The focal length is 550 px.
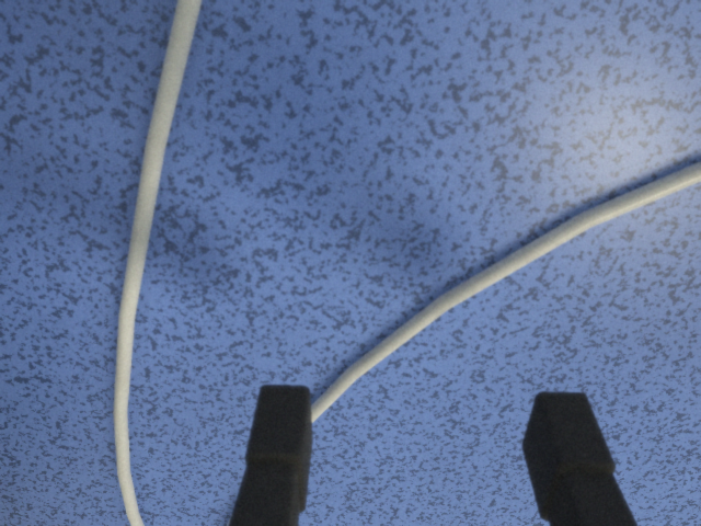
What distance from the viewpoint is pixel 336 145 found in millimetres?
102

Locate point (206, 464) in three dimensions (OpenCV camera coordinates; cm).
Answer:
(-4.1, 5.7, 15.6)

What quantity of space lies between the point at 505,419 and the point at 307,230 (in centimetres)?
7.6

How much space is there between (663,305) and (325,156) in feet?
0.271

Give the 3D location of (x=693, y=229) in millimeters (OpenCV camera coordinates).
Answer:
(70, -7, 112)

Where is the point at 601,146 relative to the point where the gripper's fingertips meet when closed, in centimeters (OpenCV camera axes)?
(3.4, -4.9, 0.5)

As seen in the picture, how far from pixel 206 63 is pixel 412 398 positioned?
0.302 ft

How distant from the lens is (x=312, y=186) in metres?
0.107

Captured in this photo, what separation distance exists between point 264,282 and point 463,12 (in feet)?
0.215

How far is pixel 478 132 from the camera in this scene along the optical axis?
0.330 ft

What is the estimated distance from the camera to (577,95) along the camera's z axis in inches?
3.82

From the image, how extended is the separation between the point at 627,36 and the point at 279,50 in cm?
5.8

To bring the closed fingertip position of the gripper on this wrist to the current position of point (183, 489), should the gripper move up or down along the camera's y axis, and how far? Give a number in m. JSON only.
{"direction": "down", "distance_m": 0.040}

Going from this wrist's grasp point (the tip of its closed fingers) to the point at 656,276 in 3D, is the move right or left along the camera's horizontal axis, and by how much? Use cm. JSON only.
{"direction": "right", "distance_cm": 5.4}

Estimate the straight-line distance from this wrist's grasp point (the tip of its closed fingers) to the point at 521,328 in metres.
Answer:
0.043

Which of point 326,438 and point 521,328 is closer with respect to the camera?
point 521,328

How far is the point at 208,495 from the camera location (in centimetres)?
16.4

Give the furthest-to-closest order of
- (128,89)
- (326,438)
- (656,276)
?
(326,438) → (656,276) → (128,89)

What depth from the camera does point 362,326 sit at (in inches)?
5.00

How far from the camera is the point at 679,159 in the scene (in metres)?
0.104

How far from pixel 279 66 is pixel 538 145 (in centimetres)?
4.9

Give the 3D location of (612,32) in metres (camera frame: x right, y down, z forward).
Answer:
(0.043, -0.038, 0.091)

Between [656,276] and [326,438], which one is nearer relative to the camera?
[656,276]

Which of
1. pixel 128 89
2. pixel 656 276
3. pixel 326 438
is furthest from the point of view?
pixel 326 438

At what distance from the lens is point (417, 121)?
0.100 m

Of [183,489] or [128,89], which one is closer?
[128,89]

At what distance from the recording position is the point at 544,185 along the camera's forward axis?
10.7 cm
